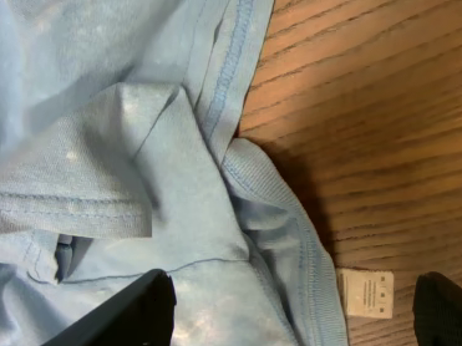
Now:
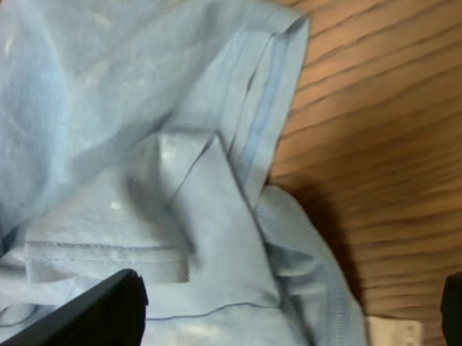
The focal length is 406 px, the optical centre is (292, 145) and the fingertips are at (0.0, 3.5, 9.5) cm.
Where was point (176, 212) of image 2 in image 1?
[140, 166]
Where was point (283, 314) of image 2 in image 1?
[253, 268]
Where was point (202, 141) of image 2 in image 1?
[166, 92]
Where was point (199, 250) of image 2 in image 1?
[164, 205]
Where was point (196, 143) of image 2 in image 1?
[160, 95]
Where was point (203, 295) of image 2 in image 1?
[170, 251]
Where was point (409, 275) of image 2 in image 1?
[381, 226]
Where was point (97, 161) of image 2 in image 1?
[55, 113]
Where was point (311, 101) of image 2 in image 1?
[281, 49]
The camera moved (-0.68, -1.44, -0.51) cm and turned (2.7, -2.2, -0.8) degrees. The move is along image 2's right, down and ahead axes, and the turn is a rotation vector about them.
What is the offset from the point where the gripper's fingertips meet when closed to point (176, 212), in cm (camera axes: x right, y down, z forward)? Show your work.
In image 1: (140, 166)
Lens distortion: small
Without the rotation = (140, 166) rotated by (-2.7, 2.2, 0.8) degrees = (157, 183)
Disparity in y = 183 - 212 = -29 px
Pixels from centre = 183 - 145 = 38 px
Depth = (focal length · move down - pixels from centre · move ahead) / disparity = (406 · (-1.44) - 38 · (-0.51)) / (-29) = (-584.64 - (-19.38)) / (-29) = -565.26 / (-29) = 19.5 cm
Right of the camera = (x - centre x) · depth / focal length = (176 - 292) · 19.5 / 406 = -5.6 cm
Down from the camera = (y - centre y) · depth / focal length = (212 - 145) · 19.5 / 406 = 3.2 cm
From the fingertips = (right, down, depth) - fingertips = (-5.6, 3.2, 19.5) - (0.0, 3.5, 9.5) = (-5.6, -0.3, 10.0) cm
Between the fingers? no
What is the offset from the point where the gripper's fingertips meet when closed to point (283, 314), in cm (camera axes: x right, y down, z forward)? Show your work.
In image 1: (253, 268)
Lens distortion: small
Without the rotation = (253, 268) rotated by (-2.7, 2.2, 0.8) degrees = (266, 288)
Disparity in y = 288 - 314 = -26 px
Pixels from centre = 288 - 145 = 143 px
Depth = (focal length · move down - pixels from centre · move ahead) / disparity = (406 · (-1.44) - 143 · (-0.51)) / (-26) = (-584.64 - (-72.93)) / (-26) = -511.71 / (-26) = 19.7 cm
Right of the camera = (x - centre x) · depth / focal length = (283 - 292) · 19.7 / 406 = -0.4 cm
Down from the camera = (y - centre y) · depth / focal length = (314 - 145) · 19.7 / 406 = 8.2 cm
From the fingertips = (right, down, depth) - fingertips = (-0.4, 8.2, 19.7) - (0.0, 3.5, 9.5) = (-0.4, 4.7, 10.2) cm
Between the fingers? no
